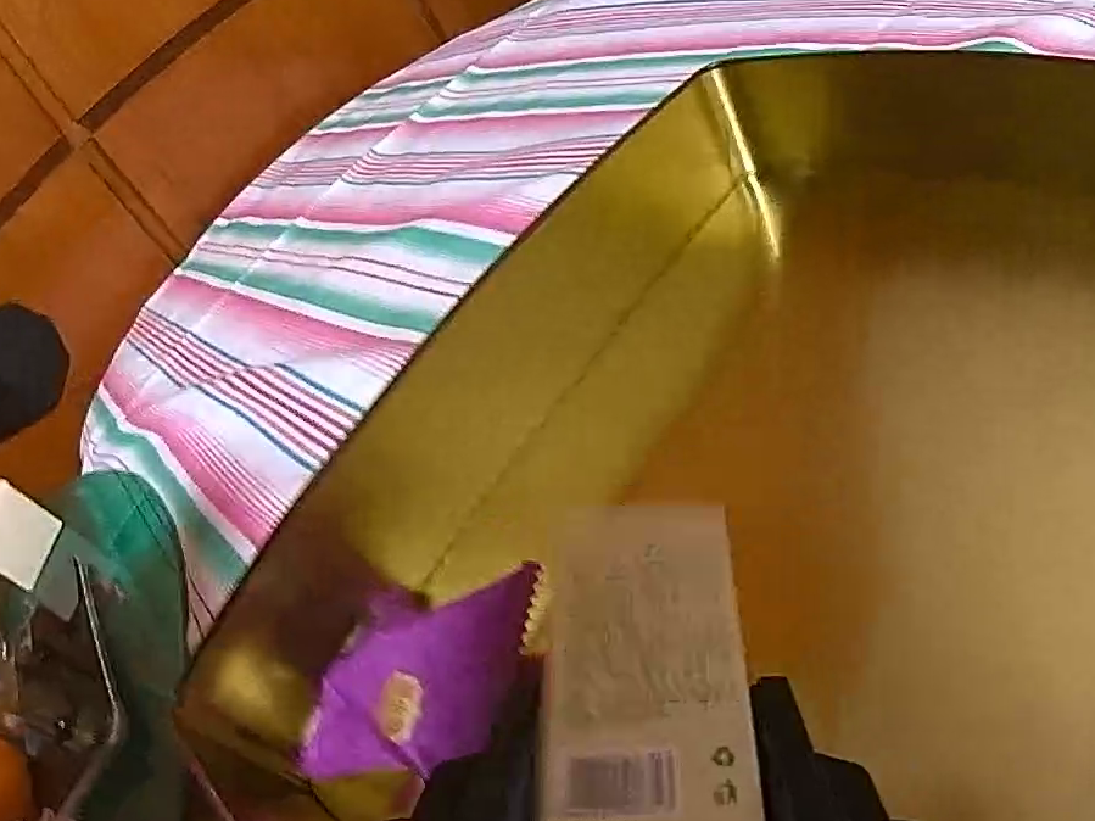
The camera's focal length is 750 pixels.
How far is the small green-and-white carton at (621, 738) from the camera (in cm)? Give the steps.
Physical span ≈ 2.8 cm
Endpoints: (540, 738), (755, 738)
Apparent span = 755 − 540 = 215 px
Distance from the camera = focal length × physical span / apparent span = 750 × 2.8 / 215 = 9.8 cm
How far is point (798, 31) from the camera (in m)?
0.340
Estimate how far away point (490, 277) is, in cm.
19.8
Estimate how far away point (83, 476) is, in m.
0.389
